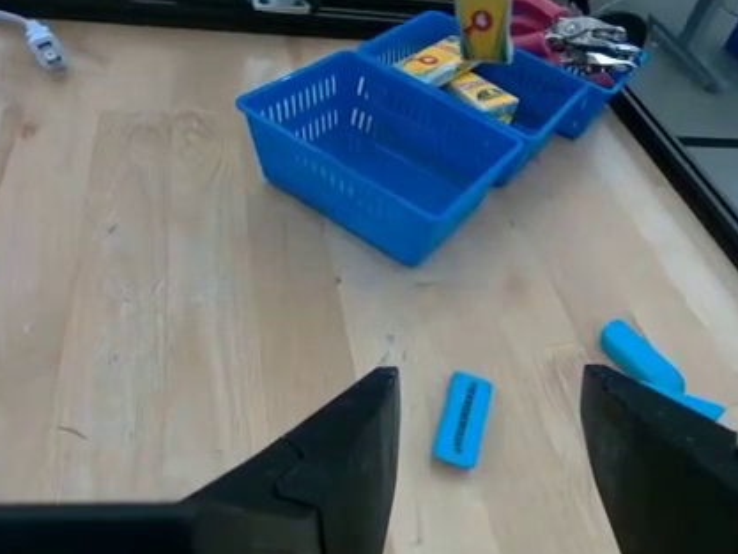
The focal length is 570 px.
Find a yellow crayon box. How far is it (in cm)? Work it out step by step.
Position in the image: (469, 85)
Edges: (454, 79), (513, 112)
Apparent span = √((513 - 454)² + (112 - 79)²) = 68 px
True span ≈ 5.2 cm
Distance from the camera = focal length · true span / apparent span = 570 · 5.2 / 68 = 43.6 cm
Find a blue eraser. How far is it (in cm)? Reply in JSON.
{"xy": [469, 390], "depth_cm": 30.1}
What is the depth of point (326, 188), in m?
0.352
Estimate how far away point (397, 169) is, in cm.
42.4
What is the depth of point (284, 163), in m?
0.361
